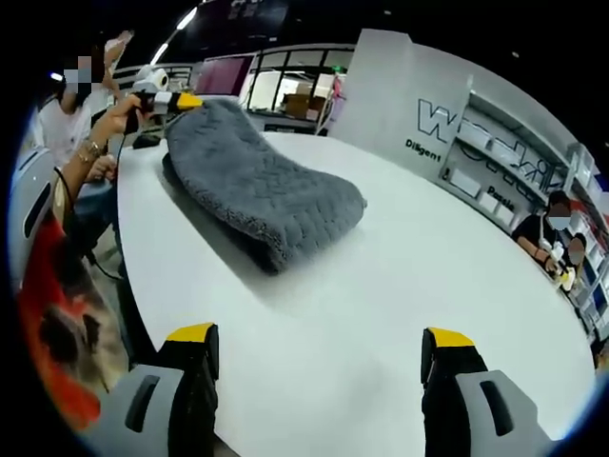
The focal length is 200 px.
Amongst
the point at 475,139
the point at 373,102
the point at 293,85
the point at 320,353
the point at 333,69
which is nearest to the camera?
the point at 320,353

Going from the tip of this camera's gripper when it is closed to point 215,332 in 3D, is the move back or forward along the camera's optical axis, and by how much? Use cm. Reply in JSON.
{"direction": "back", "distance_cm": 3.5}

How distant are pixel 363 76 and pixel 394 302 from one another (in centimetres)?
298.8

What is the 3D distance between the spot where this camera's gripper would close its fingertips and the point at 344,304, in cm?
4.1

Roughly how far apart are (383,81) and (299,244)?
293.2 centimetres

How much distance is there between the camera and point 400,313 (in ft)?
0.556

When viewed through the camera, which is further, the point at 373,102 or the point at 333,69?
the point at 333,69

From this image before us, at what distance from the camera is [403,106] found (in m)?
2.055

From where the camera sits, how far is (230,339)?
114 millimetres

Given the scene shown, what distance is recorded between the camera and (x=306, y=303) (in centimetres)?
15.7

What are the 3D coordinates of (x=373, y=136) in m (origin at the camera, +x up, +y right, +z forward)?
(1.367, 0.788, 2.416)

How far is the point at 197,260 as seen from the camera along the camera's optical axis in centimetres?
15.8

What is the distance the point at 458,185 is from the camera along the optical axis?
1853 millimetres

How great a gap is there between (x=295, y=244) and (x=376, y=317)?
9.4 cm

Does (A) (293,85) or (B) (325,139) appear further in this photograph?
(A) (293,85)

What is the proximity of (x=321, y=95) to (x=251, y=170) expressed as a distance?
3.759 metres

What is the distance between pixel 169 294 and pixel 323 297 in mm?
128

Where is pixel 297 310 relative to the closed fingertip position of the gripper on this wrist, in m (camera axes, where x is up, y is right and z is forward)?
(-0.002, -0.025, 0.021)

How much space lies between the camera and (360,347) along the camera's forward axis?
13.3 cm

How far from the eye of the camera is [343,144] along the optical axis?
3.521 feet

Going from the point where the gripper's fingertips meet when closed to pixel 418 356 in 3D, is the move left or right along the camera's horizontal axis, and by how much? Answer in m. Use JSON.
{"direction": "right", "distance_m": 0.075}

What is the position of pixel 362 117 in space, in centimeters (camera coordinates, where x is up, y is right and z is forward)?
(162.8, 63.4, 234.3)

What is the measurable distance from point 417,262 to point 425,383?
0.677ft

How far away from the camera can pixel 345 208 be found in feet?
0.751

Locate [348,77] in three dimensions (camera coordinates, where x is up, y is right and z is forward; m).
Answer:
(2.226, 0.463, 2.130)

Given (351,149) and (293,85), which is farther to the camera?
(293,85)

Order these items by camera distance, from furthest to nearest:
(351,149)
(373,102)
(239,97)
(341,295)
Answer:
(373,102), (351,149), (239,97), (341,295)
